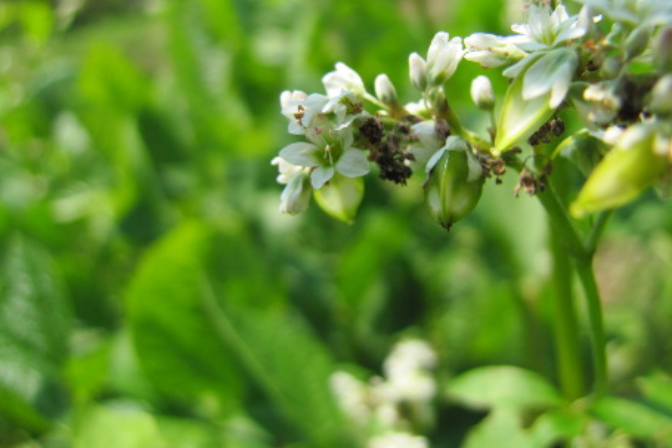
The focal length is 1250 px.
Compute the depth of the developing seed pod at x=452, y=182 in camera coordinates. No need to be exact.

7 cm

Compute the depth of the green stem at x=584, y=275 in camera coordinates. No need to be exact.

8 cm

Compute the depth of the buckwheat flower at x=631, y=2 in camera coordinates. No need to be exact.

7 cm

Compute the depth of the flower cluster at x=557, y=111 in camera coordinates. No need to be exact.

7 cm

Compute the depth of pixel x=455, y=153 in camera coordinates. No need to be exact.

7 cm

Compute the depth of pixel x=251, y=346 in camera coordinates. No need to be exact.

11 cm

